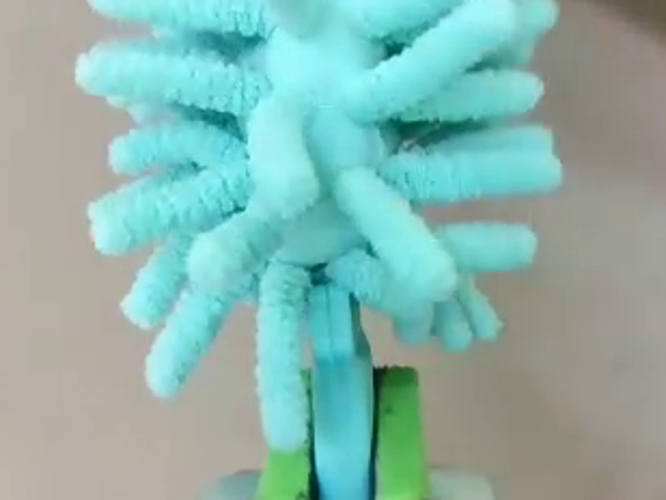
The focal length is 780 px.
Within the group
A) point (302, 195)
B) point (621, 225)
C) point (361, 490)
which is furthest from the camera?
point (621, 225)

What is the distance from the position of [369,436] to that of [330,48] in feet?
0.19

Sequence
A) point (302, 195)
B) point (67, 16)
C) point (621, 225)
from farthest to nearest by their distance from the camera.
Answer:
point (67, 16) → point (621, 225) → point (302, 195)

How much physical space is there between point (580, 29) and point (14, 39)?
343mm

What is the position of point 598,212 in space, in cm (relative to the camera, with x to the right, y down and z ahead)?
(13.5, -1.8, 38.0)

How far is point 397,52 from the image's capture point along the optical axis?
0.10 m

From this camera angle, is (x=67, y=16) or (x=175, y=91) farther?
(x=67, y=16)

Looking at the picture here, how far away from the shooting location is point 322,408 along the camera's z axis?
4.55 inches

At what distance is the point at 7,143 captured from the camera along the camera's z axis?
451mm

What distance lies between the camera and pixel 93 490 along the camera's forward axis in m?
0.42

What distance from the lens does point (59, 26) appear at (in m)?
0.45

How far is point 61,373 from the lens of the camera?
433 mm

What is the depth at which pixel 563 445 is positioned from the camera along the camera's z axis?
1.235ft

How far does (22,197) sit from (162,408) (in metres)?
0.15

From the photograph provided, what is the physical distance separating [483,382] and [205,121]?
301 mm

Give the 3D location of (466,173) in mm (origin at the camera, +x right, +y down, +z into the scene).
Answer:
(19, -11, 107)

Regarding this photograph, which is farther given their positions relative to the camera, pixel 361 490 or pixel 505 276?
pixel 505 276

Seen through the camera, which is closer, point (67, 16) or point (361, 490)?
point (361, 490)

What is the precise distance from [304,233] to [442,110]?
0.03 m

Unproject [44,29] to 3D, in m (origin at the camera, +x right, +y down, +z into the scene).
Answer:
(-0.181, -0.137, 0.451)

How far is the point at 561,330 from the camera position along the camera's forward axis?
38.0 cm

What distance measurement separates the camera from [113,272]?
0.43 meters

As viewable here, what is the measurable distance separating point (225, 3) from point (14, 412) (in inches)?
15.76
